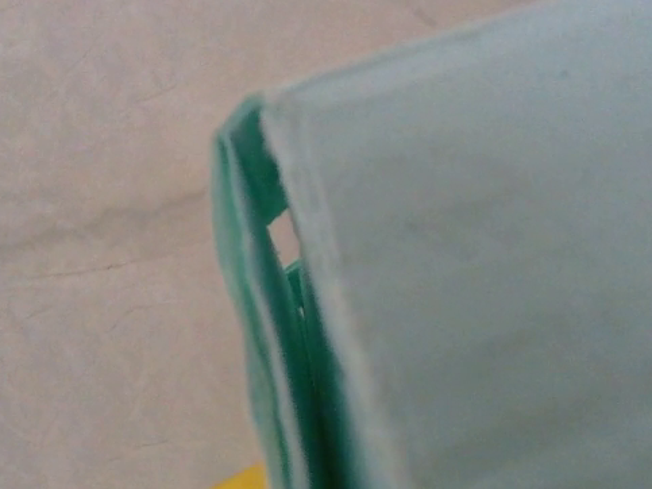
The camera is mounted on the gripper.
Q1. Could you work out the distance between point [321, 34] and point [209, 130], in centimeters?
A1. My estimate is 5.5 cm.

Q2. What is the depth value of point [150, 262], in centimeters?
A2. I'd say 17.0 cm.

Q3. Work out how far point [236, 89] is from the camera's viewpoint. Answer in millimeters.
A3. 188 mm from the camera.

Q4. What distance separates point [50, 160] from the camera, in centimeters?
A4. The camera is 17.6 cm from point [50, 160].

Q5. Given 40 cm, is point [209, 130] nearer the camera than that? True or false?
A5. True.

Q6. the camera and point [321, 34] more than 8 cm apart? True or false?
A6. True.

